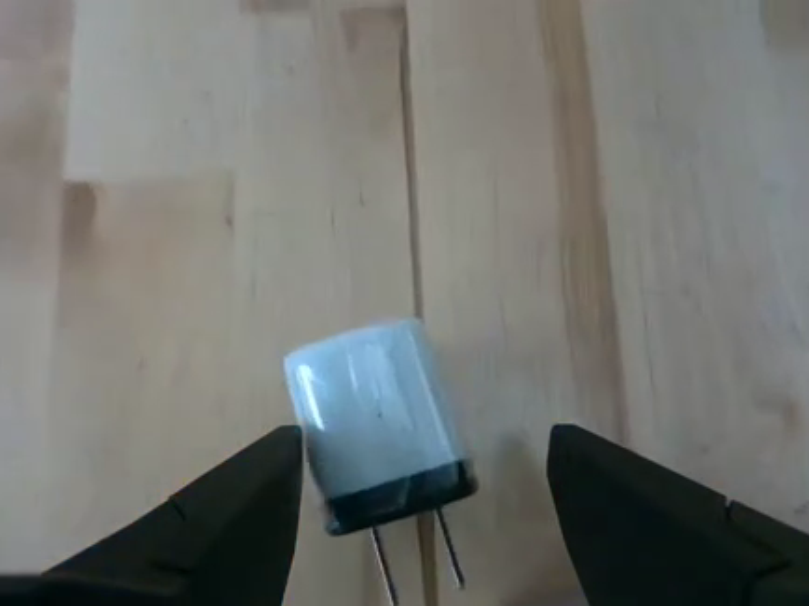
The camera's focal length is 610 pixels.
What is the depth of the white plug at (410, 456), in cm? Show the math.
Real span ≈ 2.5 cm
Endpoints: (320, 484), (459, 442)
Span in the image = √((459 − 320)² + (484 − 442)²) = 145 px
Distance = focal length × real span ÷ span in the image = 610 × 2.5 ÷ 145 = 10.5 cm
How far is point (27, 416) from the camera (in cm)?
13.7
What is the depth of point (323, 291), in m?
0.139
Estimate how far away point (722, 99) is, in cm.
14.3
